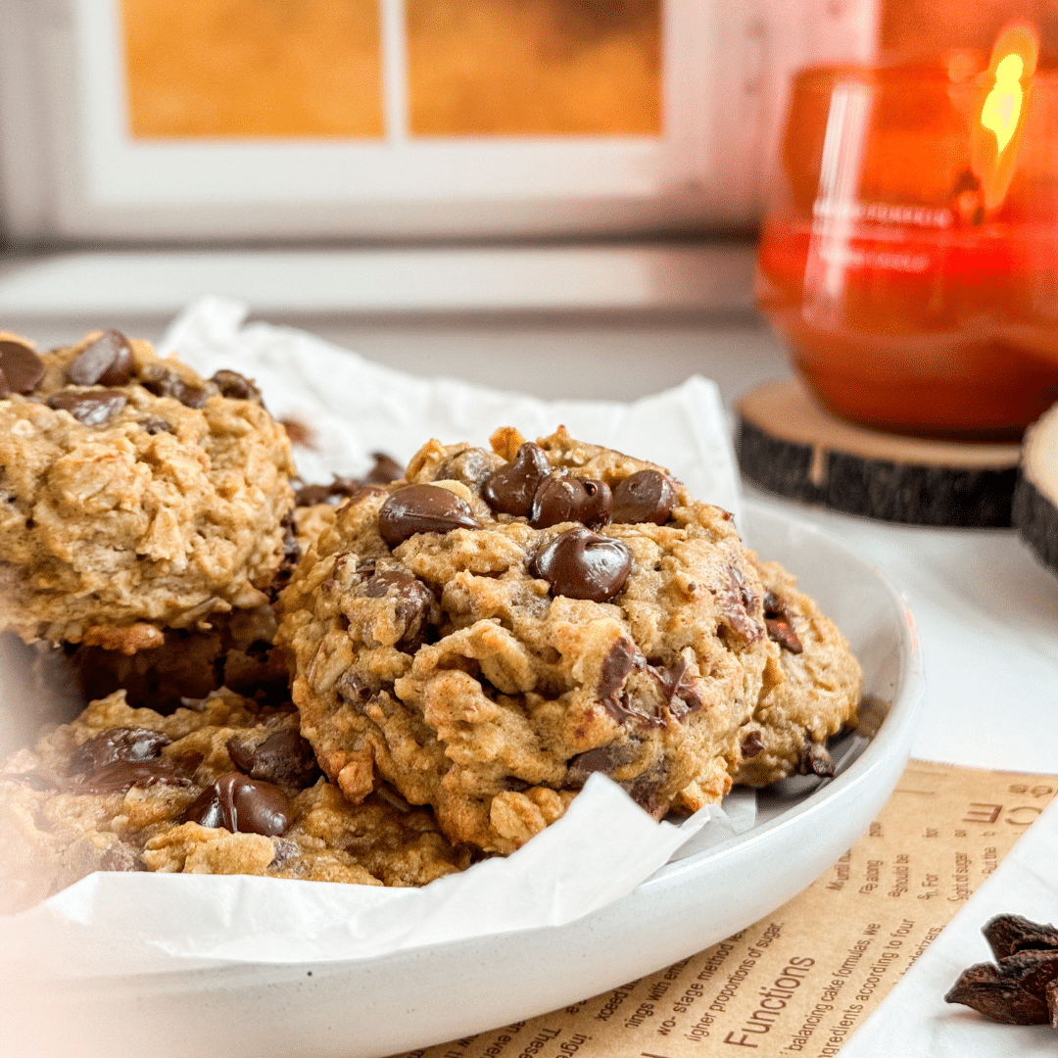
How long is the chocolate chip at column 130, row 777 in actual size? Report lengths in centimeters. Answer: 1.5 centimeters
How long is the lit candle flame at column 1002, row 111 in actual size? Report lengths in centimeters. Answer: 3.9 centimeters
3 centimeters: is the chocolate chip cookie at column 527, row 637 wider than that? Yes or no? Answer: Yes
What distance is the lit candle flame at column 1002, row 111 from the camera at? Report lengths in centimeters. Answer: 39.9 centimeters
